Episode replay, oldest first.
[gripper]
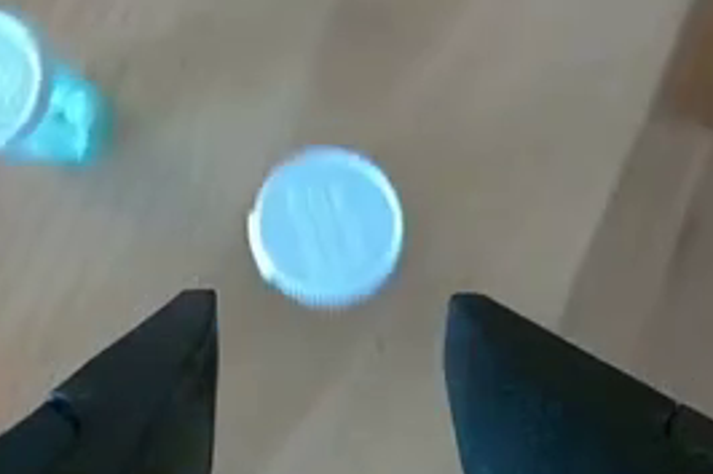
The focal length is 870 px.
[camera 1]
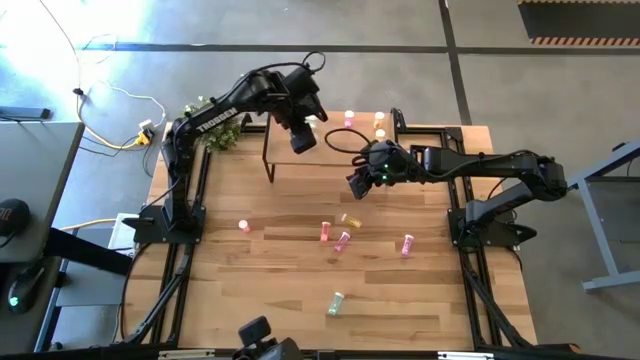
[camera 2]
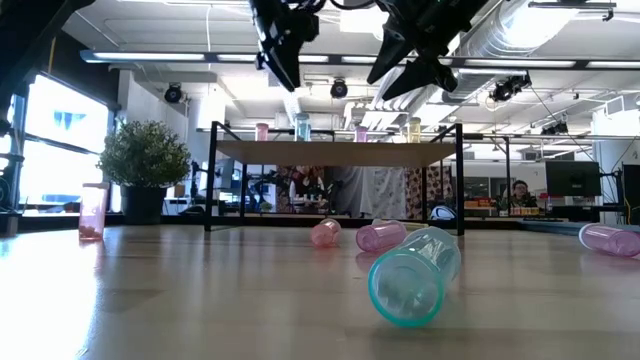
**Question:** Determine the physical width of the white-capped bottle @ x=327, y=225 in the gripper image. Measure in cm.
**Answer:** 2.7 centimetres

